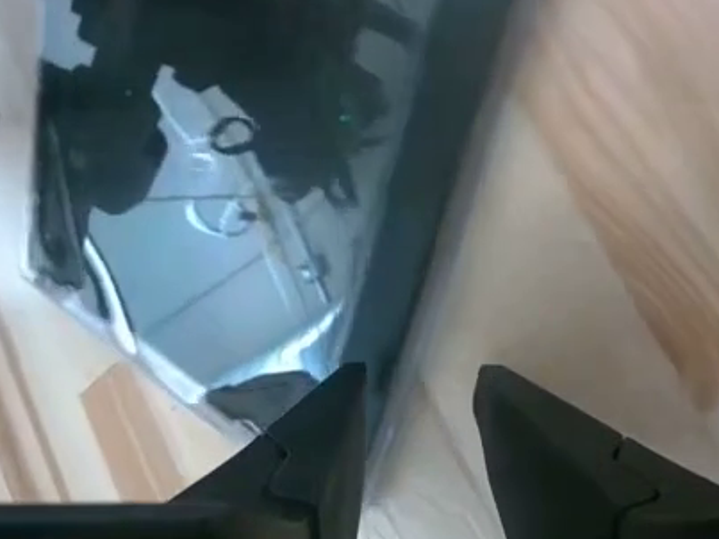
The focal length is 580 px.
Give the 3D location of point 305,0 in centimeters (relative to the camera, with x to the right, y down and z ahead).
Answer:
(-1.2, -5.9, 12.8)

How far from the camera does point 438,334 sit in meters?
0.118

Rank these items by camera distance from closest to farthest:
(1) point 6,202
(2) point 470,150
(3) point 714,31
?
(3) point 714,31, (2) point 470,150, (1) point 6,202

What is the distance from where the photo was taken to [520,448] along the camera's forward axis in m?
0.084

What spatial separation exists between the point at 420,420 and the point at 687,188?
0.067 metres

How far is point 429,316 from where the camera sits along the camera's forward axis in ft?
0.391

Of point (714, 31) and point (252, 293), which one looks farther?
point (252, 293)

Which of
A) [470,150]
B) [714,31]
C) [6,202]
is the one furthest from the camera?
[6,202]

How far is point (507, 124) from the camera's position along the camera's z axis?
10.5 cm

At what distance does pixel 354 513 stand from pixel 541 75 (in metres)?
0.078

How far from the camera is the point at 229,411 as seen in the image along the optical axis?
0.159 m

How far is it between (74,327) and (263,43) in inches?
4.82

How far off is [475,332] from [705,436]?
0.042m

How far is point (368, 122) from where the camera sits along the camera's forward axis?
0.402 ft

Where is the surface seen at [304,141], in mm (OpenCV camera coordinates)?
(-12, -29, 133)

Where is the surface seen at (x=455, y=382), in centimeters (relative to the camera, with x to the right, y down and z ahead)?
(2.0, 2.3, 11.6)

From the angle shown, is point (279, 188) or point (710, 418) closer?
point (710, 418)

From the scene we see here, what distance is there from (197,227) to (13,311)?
114 millimetres

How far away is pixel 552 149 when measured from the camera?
10.0 cm

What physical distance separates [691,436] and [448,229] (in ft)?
0.181

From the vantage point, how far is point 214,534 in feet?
0.115

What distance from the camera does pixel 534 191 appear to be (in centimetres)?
10.3

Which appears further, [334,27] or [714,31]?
[334,27]
